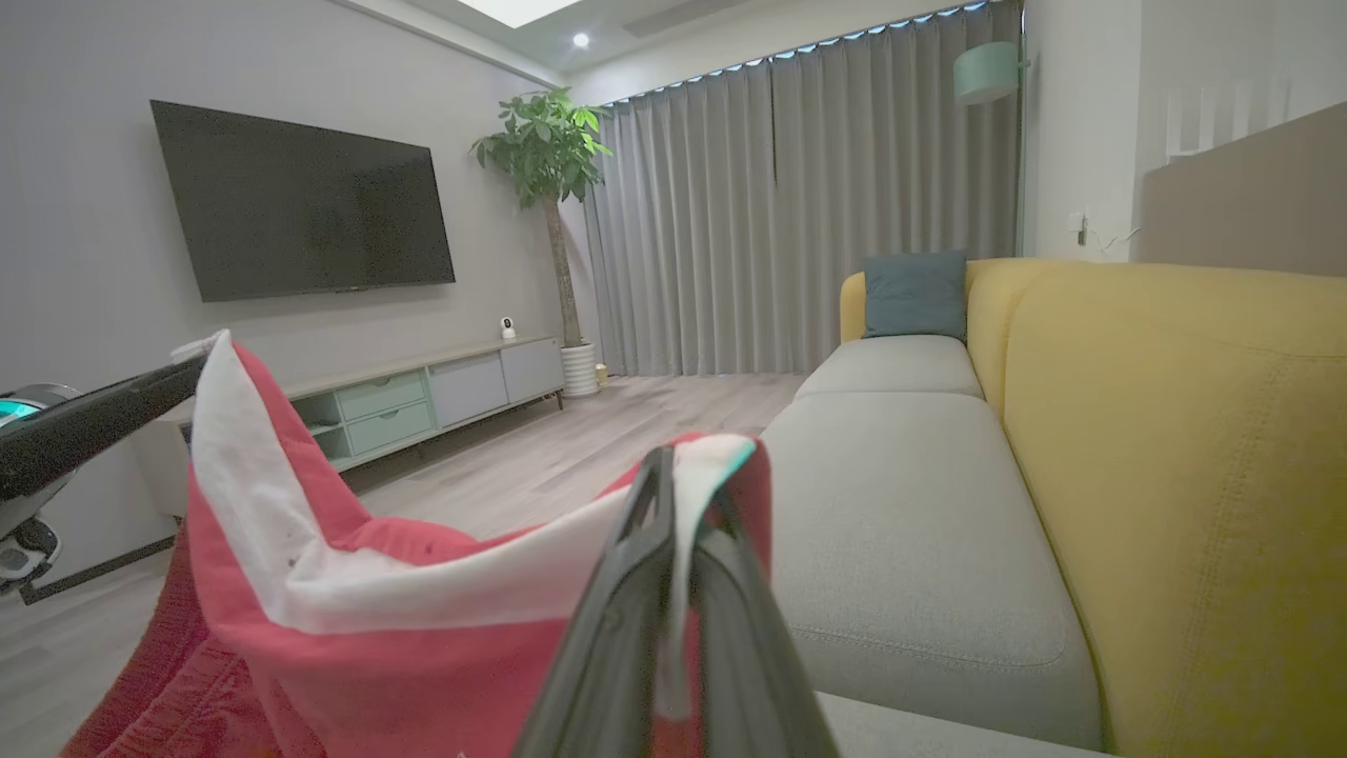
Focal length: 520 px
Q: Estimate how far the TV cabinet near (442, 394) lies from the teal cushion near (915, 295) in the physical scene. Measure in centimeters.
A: They're about 236.2 cm apart.
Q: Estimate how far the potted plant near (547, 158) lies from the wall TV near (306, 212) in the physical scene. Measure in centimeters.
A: They're about 151.0 cm apart.
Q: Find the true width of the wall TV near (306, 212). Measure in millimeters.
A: I'd estimate 730 mm.
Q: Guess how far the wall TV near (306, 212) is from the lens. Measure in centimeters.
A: I'd estimate 222.6 cm.
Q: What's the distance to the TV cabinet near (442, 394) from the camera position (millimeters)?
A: About 2576 mm from the camera.
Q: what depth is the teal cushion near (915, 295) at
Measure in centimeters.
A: Approximately 248.5 cm.
